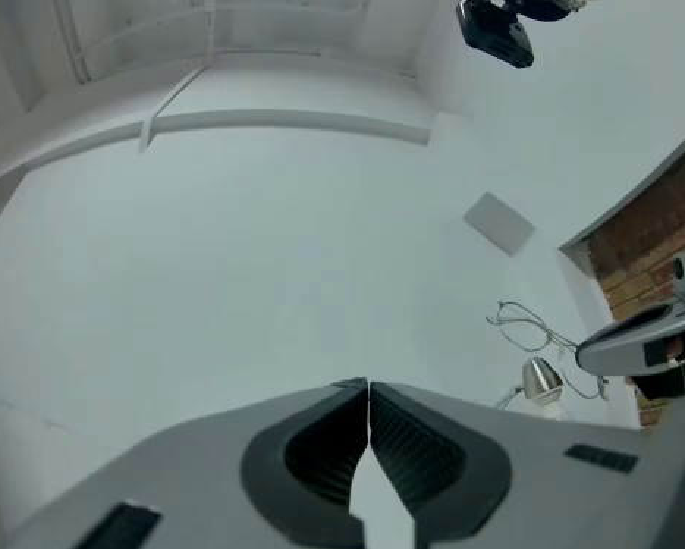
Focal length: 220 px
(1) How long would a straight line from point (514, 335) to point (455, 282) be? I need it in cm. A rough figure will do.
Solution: 24 centimetres.
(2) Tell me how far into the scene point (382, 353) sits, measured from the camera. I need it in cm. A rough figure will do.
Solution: 46 centimetres.
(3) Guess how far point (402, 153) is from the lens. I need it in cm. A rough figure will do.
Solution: 82 centimetres.
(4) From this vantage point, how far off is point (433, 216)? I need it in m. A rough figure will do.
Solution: 0.67 metres.
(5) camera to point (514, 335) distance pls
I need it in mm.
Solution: 514 millimetres.
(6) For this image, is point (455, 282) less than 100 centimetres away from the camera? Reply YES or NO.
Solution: YES.
